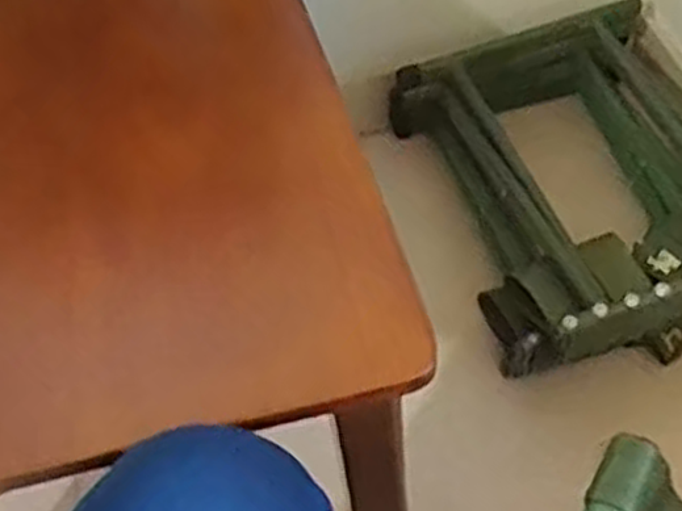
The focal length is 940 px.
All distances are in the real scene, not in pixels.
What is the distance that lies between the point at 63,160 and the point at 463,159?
554 mm

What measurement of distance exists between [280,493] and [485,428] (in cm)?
55.8

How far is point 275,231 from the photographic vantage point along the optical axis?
1.911 ft

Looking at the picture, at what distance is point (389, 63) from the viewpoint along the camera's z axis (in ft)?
3.76

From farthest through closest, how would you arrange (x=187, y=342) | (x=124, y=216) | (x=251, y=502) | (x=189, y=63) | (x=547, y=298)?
(x=547, y=298), (x=189, y=63), (x=124, y=216), (x=187, y=342), (x=251, y=502)

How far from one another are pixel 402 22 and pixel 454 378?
0.42 meters

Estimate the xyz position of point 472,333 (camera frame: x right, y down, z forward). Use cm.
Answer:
(14.7, 8.7, 106.3)

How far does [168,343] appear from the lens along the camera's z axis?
21.35 inches

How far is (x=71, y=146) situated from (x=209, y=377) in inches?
8.59

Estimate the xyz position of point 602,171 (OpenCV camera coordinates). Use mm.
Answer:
(312, -101, 1134)

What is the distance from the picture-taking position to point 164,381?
1.733 ft

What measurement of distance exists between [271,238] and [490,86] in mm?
632

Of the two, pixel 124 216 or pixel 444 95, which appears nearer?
pixel 124 216

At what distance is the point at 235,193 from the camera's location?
23.96 inches

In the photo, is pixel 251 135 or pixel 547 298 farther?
pixel 547 298

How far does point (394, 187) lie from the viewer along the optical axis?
1227 millimetres

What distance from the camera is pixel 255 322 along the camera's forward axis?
54.3 centimetres

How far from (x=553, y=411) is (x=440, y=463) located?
13.0 cm

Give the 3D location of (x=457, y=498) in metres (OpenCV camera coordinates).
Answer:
(0.117, 0.243, 0.951)

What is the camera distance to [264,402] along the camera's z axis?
511 mm

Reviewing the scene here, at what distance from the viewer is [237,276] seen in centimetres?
56.6

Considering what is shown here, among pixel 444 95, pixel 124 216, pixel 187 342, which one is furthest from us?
pixel 444 95

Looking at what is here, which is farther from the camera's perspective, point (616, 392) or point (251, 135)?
point (616, 392)
